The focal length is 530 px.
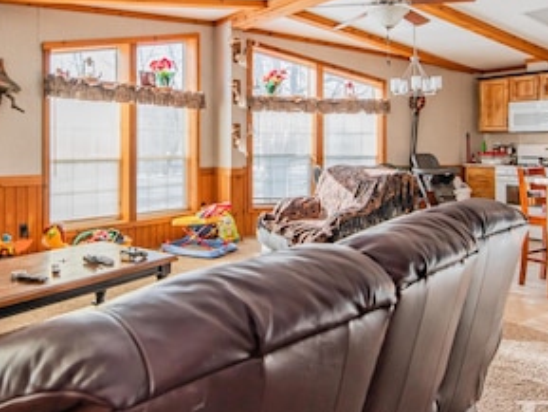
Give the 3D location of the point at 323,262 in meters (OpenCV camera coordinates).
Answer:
(0.09, 0.11, 1.07)

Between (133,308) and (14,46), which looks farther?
(14,46)

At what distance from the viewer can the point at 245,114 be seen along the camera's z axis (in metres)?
6.44

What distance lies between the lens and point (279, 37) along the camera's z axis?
6.75 meters

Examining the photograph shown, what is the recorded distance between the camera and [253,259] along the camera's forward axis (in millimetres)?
1044

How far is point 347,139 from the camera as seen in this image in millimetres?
7593

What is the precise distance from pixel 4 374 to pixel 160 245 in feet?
17.6

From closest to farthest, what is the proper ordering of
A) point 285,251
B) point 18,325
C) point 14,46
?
point 285,251 → point 18,325 → point 14,46

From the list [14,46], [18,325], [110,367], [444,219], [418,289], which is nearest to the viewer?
[110,367]

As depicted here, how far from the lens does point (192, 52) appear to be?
6.09 m

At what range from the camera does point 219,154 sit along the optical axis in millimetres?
6467

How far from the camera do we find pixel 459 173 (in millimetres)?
8702

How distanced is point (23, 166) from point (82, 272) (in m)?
2.38

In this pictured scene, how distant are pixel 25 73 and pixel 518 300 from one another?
4.57m

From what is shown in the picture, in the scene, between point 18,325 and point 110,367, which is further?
point 18,325

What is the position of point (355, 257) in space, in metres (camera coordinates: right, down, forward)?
(0.16, 0.10, 1.14)

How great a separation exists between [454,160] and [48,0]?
647 centimetres

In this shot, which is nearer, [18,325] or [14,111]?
[18,325]

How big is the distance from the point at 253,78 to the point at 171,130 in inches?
50.4

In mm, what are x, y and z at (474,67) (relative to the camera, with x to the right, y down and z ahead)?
(3086, -2198, 8606)

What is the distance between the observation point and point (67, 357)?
0.64 meters

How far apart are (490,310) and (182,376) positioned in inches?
66.6

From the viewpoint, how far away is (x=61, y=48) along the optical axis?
4896mm
